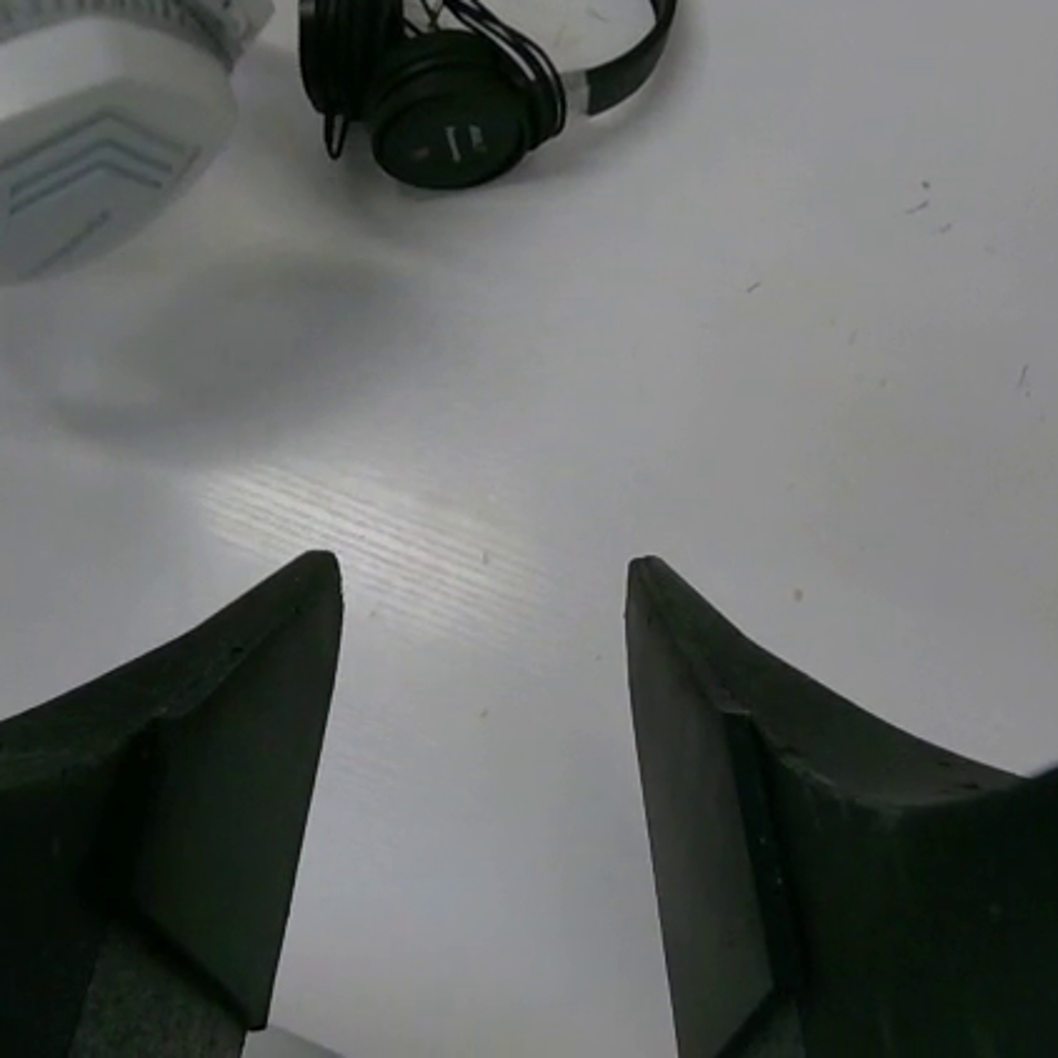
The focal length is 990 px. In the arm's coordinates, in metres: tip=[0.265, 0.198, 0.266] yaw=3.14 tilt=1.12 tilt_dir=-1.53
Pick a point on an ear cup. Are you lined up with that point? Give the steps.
Ear cup: at (448, 101)
Where the gripper would land, going straight down: (572, 652)
Gap right in the picture ~ -0.042 m
Gap up in the picture ~ 0.211 m
Picture right, in the arm's axes = (cos(yaw), sin(yaw)) = (cos(3.14), sin(3.14)) = (-1.000, 0.002)
Picture up, in the arm's axes = (-sin(yaw), cos(yaw)) = (-0.002, -1.000)
Move = gap right * picture right + gap up * picture up = -0.042 * (-1.000, 0.002) + 0.211 * (-0.002, -1.000) = (0.042, -0.211) m
Target = tip + move = (0.265, 0.198) + (0.042, -0.211) = (0.307, -0.013) m
Distance to move = sqrt(0.042**2 + (-0.211)**2) = 0.215 m
Lined up (within 0.02 m)? 0.215 >= 0.02, so no
